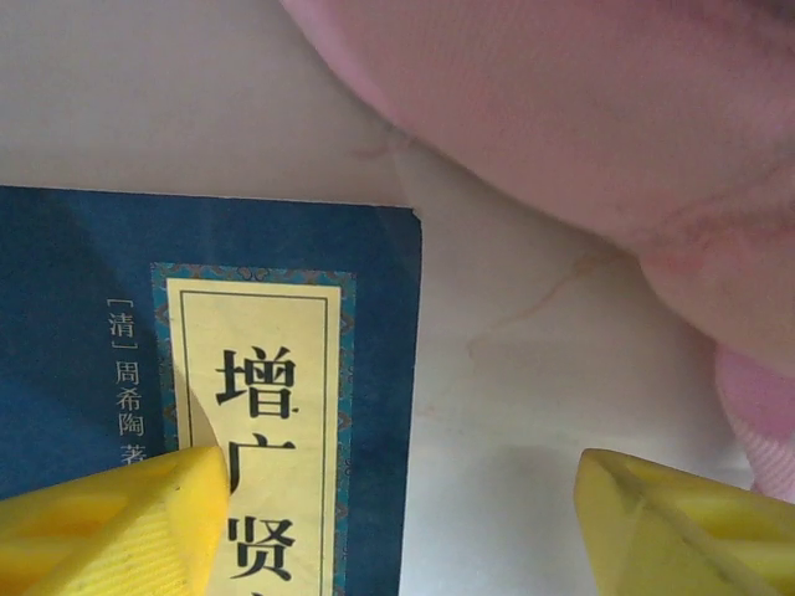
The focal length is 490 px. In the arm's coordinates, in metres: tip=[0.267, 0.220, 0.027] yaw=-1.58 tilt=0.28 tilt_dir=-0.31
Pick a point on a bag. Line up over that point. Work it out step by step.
Bag: pixel (584, 112)
Spot straight below the gripper: (398, 449)
Error right in the picture ≈ 0.031 m
Error up in the picture ≈ 0.066 m
Picture right, in the arm's axes = (cos(yaw), sin(yaw)) = (cos(-1.58), sin(-1.58)) = (-0.009, -1.000)
Picture up, in the arm's axes = (-sin(yaw), cos(yaw)) = (1.000, -0.009)
Move = error right * picture right + error up * picture up = 0.031 * (-0.009, -1.000) + 0.066 * (1.000, -0.009) = (0.066, -0.032) m
New position = tip + move = (0.267, 0.220) + (0.066, -0.032) = (0.333, 0.188) m
Distance to move = sqrt(0.066^2 + (-0.032)^2) = 0.073 m
Lined up before the move (within 0.02 m)? 0.073 >= 0.02, so no
